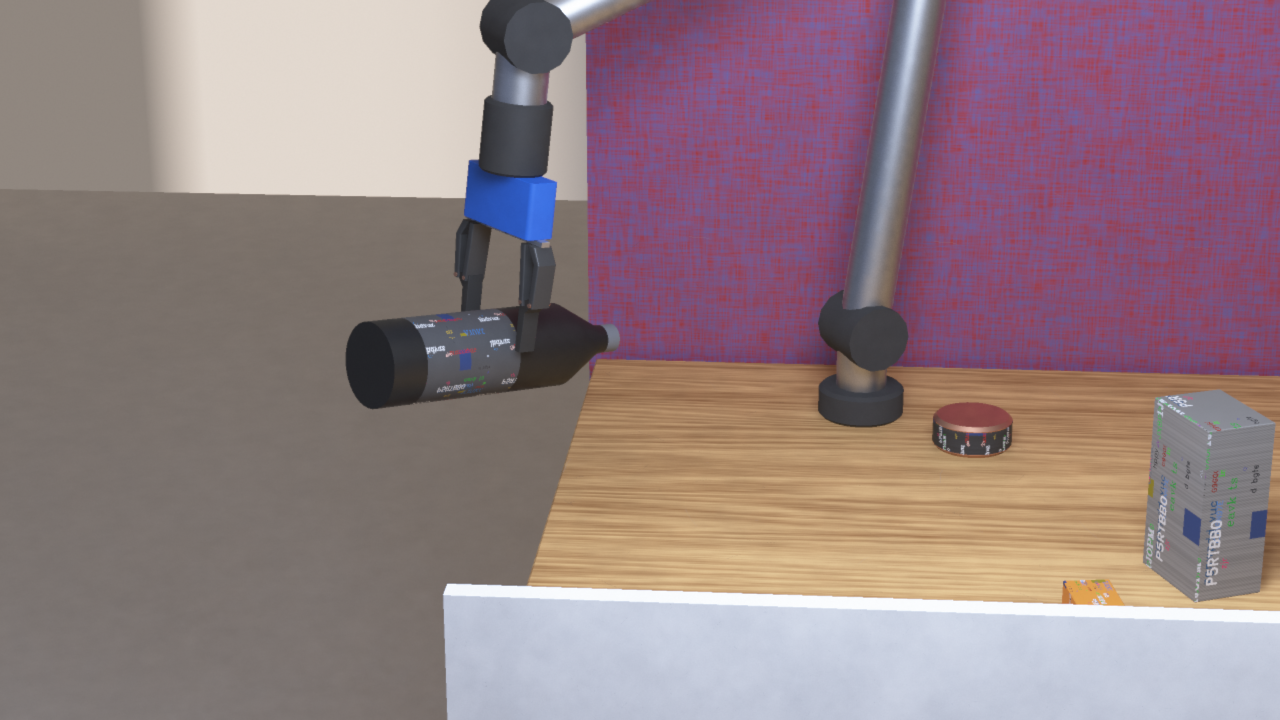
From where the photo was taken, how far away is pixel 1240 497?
2130 millimetres

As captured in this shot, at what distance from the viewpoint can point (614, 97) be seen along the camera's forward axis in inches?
106.50

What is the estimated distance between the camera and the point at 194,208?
6.833 m

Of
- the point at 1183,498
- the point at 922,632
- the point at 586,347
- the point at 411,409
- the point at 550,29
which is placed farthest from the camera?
the point at 411,409

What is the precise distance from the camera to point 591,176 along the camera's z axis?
2739 mm

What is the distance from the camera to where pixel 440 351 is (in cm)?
233.1

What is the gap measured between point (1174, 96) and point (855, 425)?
527mm

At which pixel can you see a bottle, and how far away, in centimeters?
(467, 355), 235.1 centimeters

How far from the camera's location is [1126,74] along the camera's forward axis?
2646mm

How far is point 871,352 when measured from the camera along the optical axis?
2554 millimetres

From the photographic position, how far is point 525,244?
7.717ft

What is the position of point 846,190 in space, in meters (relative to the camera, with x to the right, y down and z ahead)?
(0.240, -0.197, 2.718)

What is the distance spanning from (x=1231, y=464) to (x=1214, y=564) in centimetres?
9.8

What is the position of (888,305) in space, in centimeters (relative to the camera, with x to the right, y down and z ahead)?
(27.2, -6.0, 256.1)

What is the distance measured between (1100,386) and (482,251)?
0.758 metres

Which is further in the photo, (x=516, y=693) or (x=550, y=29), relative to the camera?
(x=550, y=29)

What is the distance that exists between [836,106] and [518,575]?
6.262 feet

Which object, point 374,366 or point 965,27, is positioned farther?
point 965,27
